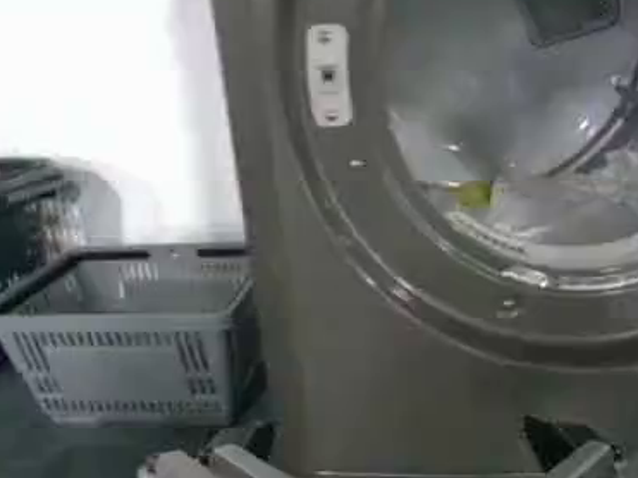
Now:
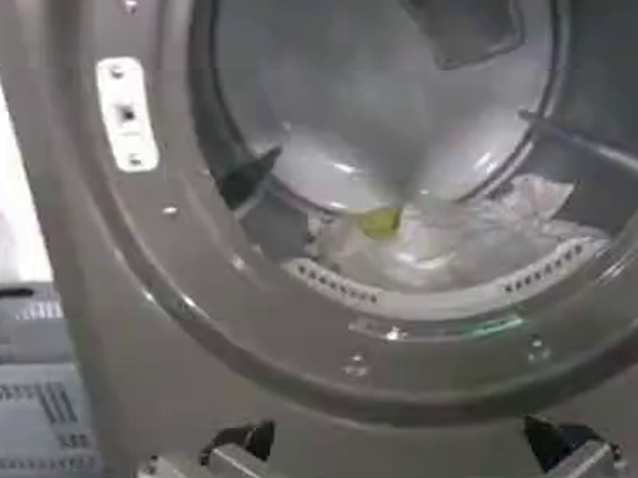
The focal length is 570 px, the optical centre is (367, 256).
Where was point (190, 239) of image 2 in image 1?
[372, 189]
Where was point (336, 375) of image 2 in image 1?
[490, 317]
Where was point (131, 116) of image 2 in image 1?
[330, 77]
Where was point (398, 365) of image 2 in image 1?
[546, 309]
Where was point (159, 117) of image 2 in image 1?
[356, 78]
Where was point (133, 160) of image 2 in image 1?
[328, 117]
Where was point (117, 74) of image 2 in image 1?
[324, 39]
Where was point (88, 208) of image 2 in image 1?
[288, 159]
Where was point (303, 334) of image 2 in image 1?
[463, 278]
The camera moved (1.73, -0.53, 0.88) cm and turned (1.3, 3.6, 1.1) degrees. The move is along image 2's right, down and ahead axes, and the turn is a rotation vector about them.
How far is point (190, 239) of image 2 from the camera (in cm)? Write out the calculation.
In image 1: (372, 189)
Lens distortion: small
Without the rotation = (372, 189) rotated by (-1.3, -3.6, -1.1) degrees = (335, 202)
Parallax in x = 335 − 190 = 145 px
Pixels from centre = 335 − 367 = -32 px
Depth = (focal length × move right − pixels from centre × move ahead) ÷ parallax = (570 × 1.73 − (-32) × 0.88) ÷ 145 = (986.1 − (-28.16)) ÷ 145 = 1014.26 ÷ 145 = 7.0 cm
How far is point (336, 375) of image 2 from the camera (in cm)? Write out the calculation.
In image 1: (490, 317)
Lens distortion: small
Without the rotation = (490, 317) rotated by (-1.3, -3.6, -1.1) degrees = (454, 327)
Parallax in x = 454 − 336 = 118 px
Pixels from centre = 454 − 367 = 87 px
Depth = (focal length × move right − pixels from centre × move ahead) ÷ parallax = (570 × 1.73 − 87 × 0.88) ÷ 118 = (986.1 − 76.56) ÷ 118 = 909.54 ÷ 118 = 7.7 cm
